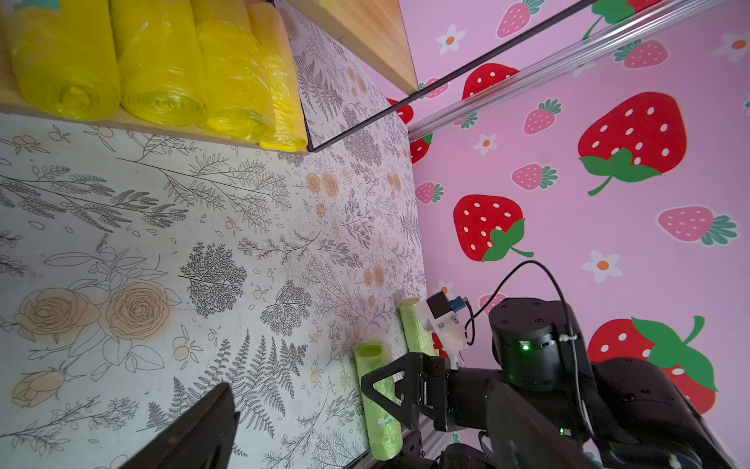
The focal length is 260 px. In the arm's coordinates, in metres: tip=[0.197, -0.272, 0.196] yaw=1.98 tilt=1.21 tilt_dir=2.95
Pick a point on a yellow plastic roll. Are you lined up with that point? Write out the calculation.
Yellow plastic roll: at (58, 33)
Where the gripper would land if lowered straight down: (154, 381)
Error right in the image: about -0.110 m
Error up in the image: about 0.163 m
Image right, in the arm's axes = (cos(yaw), sin(yaw)) = (cos(1.98), sin(1.98)) = (-0.398, 0.917)
Image up, in the arm's axes = (-sin(yaw), cos(yaw)) = (-0.917, -0.398)
Move = error right * image right + error up * image up = -0.110 * (-0.398, 0.917) + 0.163 * (-0.917, -0.398) = (-0.106, -0.166) m
New position = tip + move = (0.197, -0.272) + (-0.106, -0.166) = (0.091, -0.438) m
Distance to move = sqrt((-0.106)^2 + (-0.166)^2) = 0.197 m
Lined up (within 0.02 m)? 0.197 >= 0.02, so no
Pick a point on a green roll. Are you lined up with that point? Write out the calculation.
Green roll: at (373, 355)
Where the gripper would land if lowered straight down: (154, 381)
Error right in the image: about 0.241 m
Error up in the image: about 0.021 m
Image right, in the arm's axes = (cos(yaw), sin(yaw)) = (cos(1.98), sin(1.98)) = (-0.398, 0.917)
Image up, in the arm's axes = (-sin(yaw), cos(yaw)) = (-0.917, -0.398)
Move = error right * image right + error up * image up = 0.241 * (-0.398, 0.917) + 0.021 * (-0.917, -0.398) = (-0.115, 0.213) m
New position = tip + move = (0.197, -0.272) + (-0.115, 0.213) = (0.082, -0.059) m
Distance to move = sqrt((-0.115)^2 + 0.213^2) = 0.242 m
Lined up (within 0.02 m)? 0.242 >= 0.02, so no
